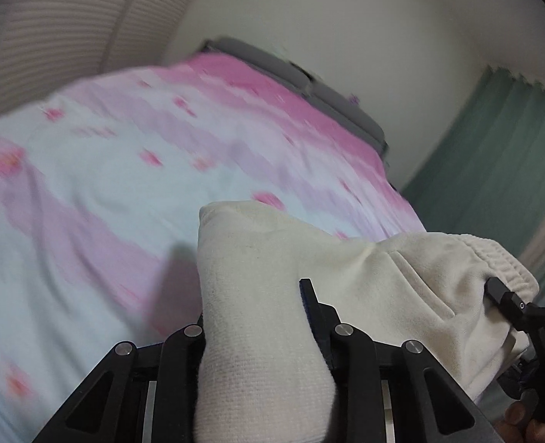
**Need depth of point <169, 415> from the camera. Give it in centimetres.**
3.9 centimetres.

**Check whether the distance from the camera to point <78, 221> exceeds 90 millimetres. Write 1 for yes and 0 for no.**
1

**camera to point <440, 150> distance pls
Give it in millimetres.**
1999 millimetres.

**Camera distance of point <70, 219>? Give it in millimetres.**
215 millimetres.

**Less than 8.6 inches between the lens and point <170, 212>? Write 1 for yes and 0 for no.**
0

